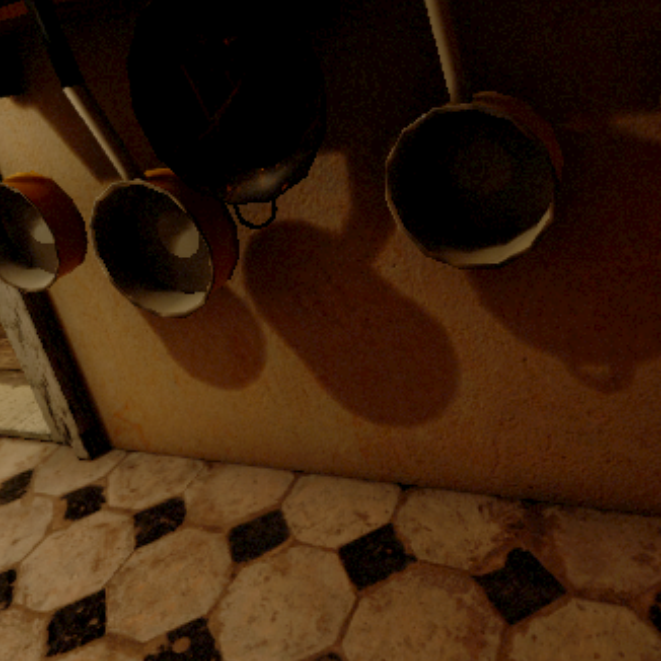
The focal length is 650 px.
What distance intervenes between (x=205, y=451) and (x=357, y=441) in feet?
1.55

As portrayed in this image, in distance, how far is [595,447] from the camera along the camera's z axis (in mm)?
1280

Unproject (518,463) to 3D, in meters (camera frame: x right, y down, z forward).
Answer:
(0.39, 0.26, 1.38)

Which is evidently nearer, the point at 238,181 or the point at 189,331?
the point at 238,181

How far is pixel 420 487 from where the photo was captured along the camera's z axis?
5.00 ft

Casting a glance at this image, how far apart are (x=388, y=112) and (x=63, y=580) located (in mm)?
1238

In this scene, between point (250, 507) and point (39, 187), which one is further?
point (250, 507)

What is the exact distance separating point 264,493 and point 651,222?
1.07 meters

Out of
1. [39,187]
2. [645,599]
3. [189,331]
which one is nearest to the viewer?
[645,599]

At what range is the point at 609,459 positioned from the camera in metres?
1.28

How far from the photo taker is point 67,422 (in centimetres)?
189

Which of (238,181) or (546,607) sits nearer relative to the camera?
(238,181)

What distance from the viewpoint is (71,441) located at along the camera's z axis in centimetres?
193

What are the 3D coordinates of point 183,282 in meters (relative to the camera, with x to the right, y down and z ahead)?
(-0.29, -0.10, 1.30)

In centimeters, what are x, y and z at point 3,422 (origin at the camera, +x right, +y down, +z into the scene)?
(-106, 28, 220)

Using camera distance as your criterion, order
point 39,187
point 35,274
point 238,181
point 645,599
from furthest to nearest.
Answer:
point 35,274 → point 39,187 → point 645,599 → point 238,181

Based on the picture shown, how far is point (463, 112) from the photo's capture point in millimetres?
871

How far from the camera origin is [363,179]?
1.18 m

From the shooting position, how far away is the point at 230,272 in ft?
4.02

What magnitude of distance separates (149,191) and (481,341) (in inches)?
27.5

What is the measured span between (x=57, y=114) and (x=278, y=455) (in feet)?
3.15

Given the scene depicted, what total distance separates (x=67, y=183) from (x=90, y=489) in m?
0.82

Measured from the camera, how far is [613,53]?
0.90 m
